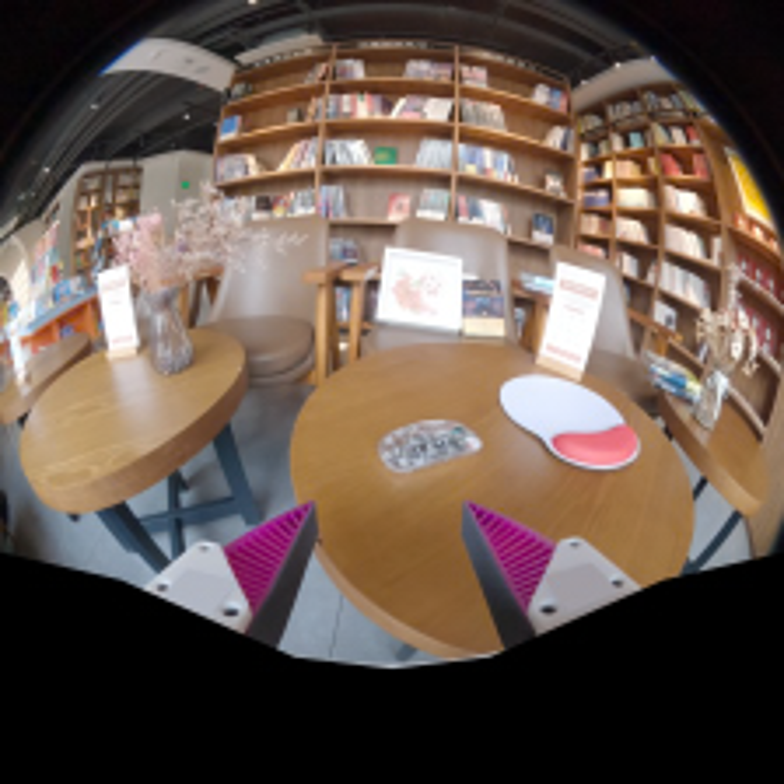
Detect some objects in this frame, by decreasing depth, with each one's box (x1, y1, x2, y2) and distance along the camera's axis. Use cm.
book: [388, 192, 410, 220], 189.5 cm
book: [532, 214, 553, 245], 178.0 cm
book: [374, 147, 399, 164], 166.6 cm
book: [542, 172, 567, 196], 155.0 cm
beige leather chair: [360, 217, 518, 357], 107.9 cm
white picture board: [378, 248, 462, 332], 105.2 cm
book: [462, 280, 504, 336], 103.9 cm
beige leather chair: [206, 217, 336, 385], 103.3 cm
beige leather chair: [550, 245, 658, 416], 100.7 cm
white menu sign: [536, 262, 606, 378], 54.1 cm
glass vase: [144, 287, 192, 374], 42.6 cm
white red mouse pad: [500, 374, 640, 469], 40.4 cm
pink dried flower bouquet: [116, 182, 248, 290], 36.4 cm

